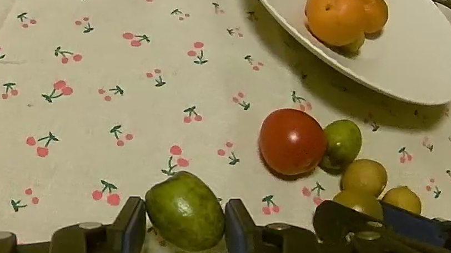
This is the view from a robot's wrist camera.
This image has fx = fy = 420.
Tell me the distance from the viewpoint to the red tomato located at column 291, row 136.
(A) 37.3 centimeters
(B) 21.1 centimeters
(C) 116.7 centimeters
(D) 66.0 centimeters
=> (B) 21.1 centimeters
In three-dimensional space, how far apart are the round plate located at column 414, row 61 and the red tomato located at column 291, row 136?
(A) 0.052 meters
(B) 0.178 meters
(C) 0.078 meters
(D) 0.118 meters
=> (B) 0.178 meters
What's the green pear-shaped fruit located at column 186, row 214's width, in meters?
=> 0.026 meters
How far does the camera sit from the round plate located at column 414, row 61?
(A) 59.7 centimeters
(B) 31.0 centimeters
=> (B) 31.0 centimeters
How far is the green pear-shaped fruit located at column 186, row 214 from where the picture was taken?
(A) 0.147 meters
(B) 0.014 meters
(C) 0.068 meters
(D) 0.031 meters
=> (A) 0.147 meters
